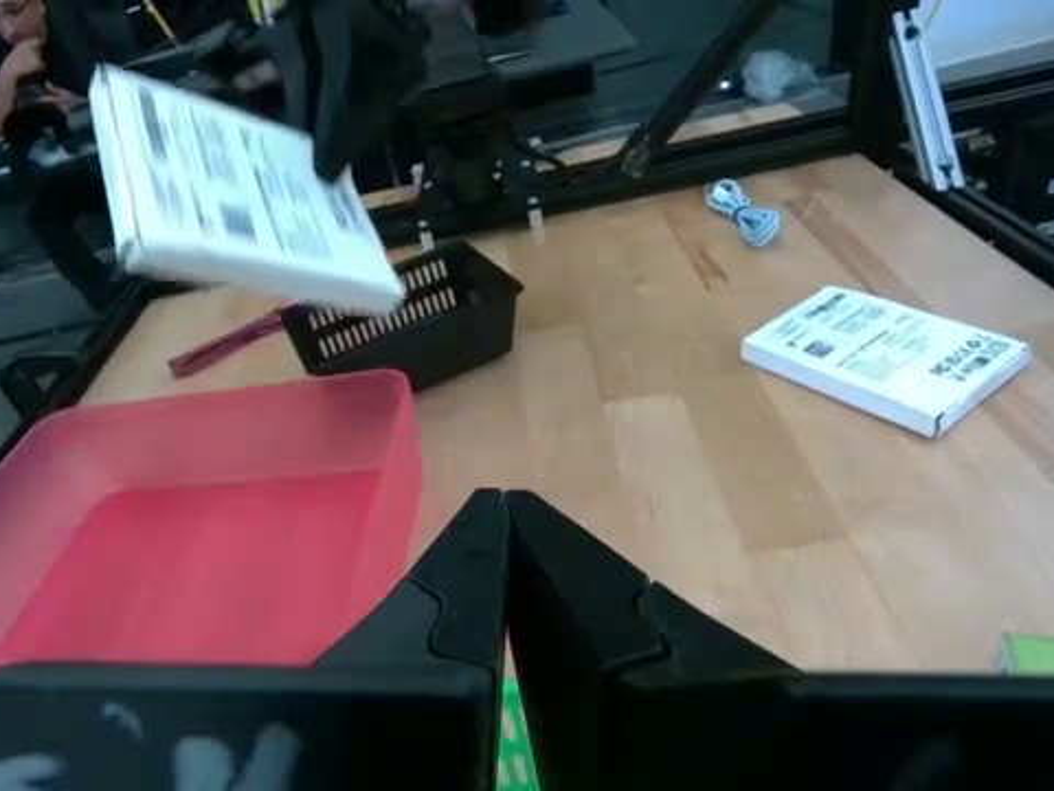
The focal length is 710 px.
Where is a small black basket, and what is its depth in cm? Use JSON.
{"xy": [449, 330], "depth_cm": 47.4}
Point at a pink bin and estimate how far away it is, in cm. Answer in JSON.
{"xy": [181, 535], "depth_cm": 43.7}
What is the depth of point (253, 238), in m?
0.260
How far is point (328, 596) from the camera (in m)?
0.371
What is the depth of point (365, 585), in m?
0.301
